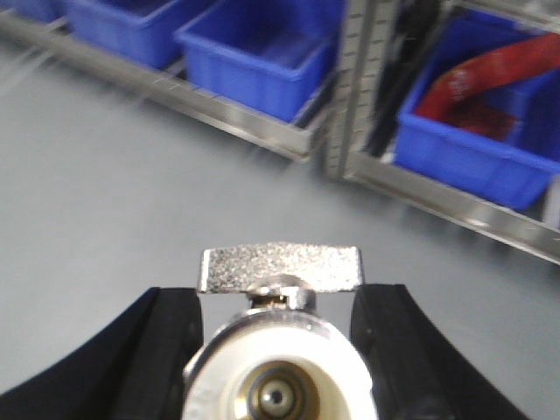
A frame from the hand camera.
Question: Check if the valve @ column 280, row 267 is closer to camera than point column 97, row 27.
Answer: yes

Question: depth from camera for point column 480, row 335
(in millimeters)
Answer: about 1173 mm

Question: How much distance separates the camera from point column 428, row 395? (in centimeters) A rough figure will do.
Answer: about 8 cm

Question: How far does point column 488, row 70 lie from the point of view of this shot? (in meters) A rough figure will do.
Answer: about 1.22 m

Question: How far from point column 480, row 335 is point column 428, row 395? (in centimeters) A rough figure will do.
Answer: about 126 cm

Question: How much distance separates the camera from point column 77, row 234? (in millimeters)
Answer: about 1333 mm

